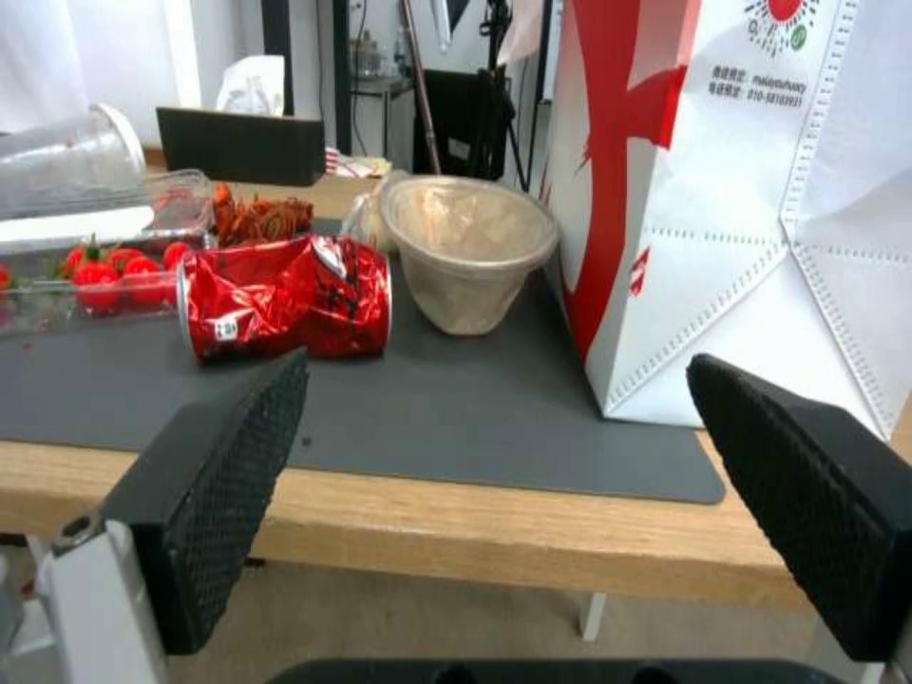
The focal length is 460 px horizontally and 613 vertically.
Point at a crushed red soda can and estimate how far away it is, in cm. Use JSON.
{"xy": [314, 293], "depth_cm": 31.5}
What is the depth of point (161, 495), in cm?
7.0
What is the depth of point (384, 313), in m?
0.319
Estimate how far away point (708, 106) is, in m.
0.238
